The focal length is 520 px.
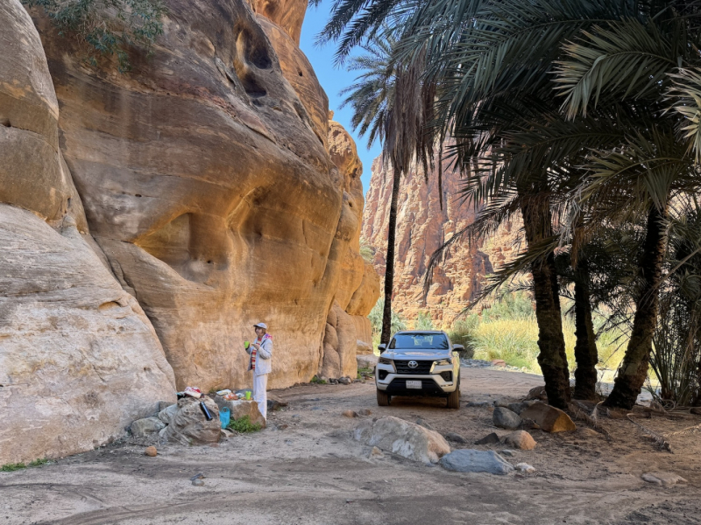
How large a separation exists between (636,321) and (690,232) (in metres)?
1.95

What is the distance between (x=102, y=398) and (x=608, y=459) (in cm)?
665

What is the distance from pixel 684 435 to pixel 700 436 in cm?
22

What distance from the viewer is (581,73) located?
5.92 metres

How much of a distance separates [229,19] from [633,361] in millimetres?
11790

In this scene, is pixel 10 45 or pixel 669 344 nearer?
pixel 10 45

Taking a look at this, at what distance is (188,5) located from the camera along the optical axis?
11.3 m

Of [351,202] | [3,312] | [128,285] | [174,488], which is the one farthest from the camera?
[351,202]

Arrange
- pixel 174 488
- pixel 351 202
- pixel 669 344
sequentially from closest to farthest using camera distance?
pixel 174 488
pixel 669 344
pixel 351 202

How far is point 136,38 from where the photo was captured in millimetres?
9594

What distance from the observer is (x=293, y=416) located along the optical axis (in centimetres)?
923

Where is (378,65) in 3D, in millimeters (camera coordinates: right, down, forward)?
(1209, -8386, 21891)

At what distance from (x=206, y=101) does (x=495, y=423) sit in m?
8.23

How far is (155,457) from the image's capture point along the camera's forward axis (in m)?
5.88

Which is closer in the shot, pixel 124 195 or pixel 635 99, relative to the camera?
pixel 635 99

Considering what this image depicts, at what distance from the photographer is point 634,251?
1164 centimetres

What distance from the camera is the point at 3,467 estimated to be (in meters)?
5.04

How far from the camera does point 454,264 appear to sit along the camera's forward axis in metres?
58.5

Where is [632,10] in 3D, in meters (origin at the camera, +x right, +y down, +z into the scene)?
(3.83, -3.44, 7.01)

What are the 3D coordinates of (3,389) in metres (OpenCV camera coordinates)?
(-3.65, 1.34, 5.42)

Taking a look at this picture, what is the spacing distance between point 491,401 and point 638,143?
7652mm

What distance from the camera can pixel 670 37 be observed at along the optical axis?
22.0 ft

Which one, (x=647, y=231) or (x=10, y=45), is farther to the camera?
(x=647, y=231)
